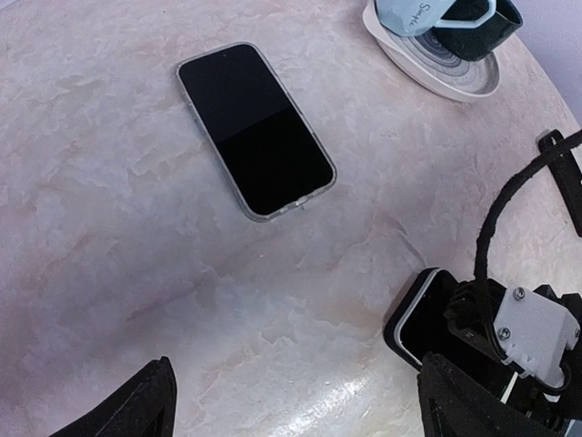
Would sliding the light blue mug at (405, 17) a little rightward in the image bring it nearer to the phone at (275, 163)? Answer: no
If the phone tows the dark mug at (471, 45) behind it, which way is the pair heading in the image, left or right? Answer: left
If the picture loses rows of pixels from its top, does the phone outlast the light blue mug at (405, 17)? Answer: yes
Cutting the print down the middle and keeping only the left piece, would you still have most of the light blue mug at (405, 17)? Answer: no
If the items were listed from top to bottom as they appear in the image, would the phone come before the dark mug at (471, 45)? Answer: no
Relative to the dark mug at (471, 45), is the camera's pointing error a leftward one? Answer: yes
